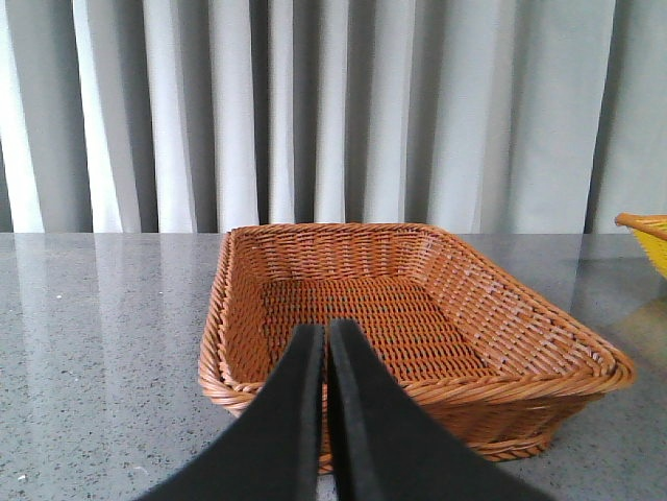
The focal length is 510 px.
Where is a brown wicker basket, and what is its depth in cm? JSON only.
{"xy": [520, 313], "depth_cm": 38.5}
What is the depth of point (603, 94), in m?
0.755
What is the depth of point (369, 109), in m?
0.753
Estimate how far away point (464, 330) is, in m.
0.436
